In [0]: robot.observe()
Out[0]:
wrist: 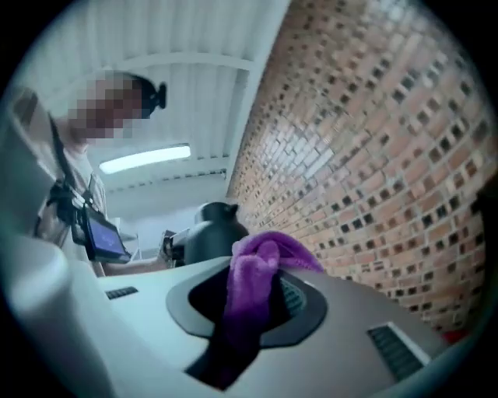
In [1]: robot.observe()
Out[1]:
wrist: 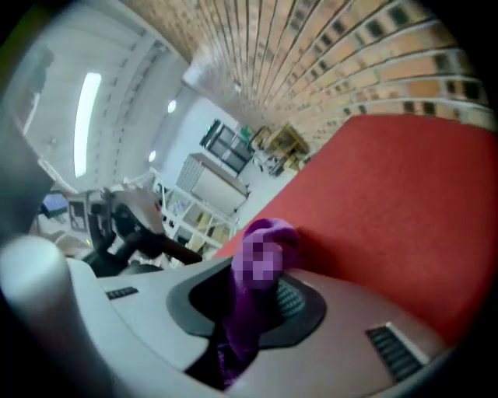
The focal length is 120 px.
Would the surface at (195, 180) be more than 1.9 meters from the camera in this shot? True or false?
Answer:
True
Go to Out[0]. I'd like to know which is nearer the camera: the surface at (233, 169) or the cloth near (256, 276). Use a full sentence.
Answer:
The surface at (233, 169) and the cloth near (256, 276) differ in depth, and the closer of them is the cloth near (256, 276).
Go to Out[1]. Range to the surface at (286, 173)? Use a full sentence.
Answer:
The range from the camera to the surface at (286, 173) is 2.01 meters.
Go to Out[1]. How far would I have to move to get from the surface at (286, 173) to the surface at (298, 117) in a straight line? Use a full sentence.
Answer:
A straight line from the surface at (286, 173) to the surface at (298, 117) would be 1.18 meters long.
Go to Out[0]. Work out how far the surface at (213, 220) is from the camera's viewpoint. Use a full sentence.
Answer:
The surface at (213, 220) has a depth from the camera of 0.22 meters.
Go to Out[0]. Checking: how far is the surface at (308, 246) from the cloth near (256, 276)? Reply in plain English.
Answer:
Straight-line distance, the surface at (308, 246) to the cloth near (256, 276): 0.86 meters.
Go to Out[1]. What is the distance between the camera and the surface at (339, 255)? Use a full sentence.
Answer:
The surface at (339, 255) appears at a camera distance of 0.10 meters.
